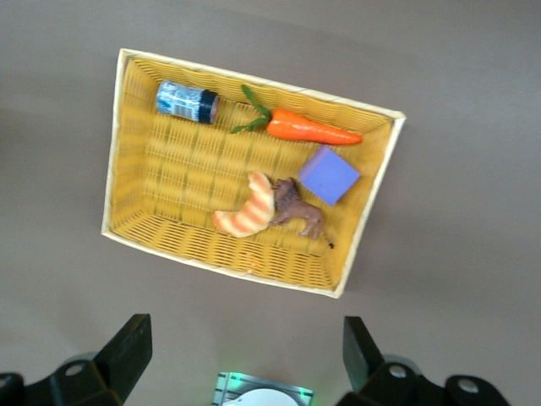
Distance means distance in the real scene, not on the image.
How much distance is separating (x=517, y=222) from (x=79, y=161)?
0.73 metres

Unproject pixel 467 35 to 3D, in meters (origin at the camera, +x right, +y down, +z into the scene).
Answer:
(0.277, -0.241, 0.461)

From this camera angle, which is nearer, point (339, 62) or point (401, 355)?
point (339, 62)

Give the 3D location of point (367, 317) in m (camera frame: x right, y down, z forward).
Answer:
(0.172, 0.206, 0.591)

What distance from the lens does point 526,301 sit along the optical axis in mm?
566

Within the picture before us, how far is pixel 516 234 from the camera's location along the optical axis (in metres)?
0.54

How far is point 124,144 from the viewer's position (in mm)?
482

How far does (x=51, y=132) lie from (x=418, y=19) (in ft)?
1.94

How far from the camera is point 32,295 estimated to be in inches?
24.35

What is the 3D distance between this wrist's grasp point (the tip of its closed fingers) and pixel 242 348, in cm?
51.3

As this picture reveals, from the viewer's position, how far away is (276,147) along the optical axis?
515 mm

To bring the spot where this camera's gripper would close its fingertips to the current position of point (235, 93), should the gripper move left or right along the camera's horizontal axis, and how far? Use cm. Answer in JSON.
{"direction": "left", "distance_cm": 4.3}

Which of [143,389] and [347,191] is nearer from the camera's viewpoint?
[347,191]

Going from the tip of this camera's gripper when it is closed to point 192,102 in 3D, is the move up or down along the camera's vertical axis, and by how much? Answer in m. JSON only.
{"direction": "up", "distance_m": 0.201}

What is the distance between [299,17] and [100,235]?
1.596 ft

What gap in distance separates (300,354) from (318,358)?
0.03 m

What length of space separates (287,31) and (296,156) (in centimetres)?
18.2

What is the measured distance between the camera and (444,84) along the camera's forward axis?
0.48 m

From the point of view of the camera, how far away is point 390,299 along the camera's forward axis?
57.9cm

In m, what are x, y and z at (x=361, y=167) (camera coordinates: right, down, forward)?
(0.135, -0.055, 0.498)

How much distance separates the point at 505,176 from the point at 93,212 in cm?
68.3

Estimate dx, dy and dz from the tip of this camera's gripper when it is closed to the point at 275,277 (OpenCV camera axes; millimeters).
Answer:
(16, 54, 348)

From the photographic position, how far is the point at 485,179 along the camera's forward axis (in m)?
0.51

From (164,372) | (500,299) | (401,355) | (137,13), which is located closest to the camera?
(137,13)

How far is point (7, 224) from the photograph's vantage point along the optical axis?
58.2 centimetres

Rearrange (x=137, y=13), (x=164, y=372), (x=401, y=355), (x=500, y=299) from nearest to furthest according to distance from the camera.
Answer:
(x=137, y=13), (x=500, y=299), (x=401, y=355), (x=164, y=372)
